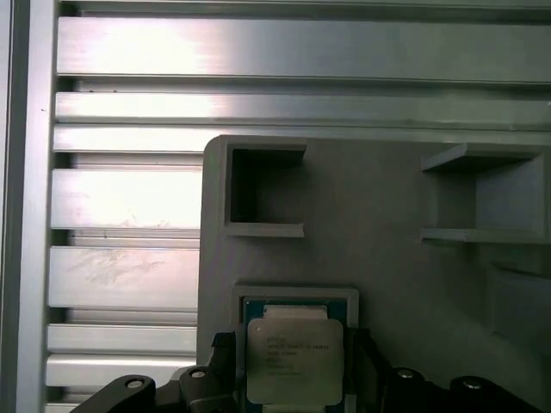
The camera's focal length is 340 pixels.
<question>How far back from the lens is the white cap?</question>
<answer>not in the image</answer>
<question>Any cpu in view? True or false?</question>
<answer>true</answer>
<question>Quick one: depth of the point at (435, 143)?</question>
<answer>about 6.7 in</answer>
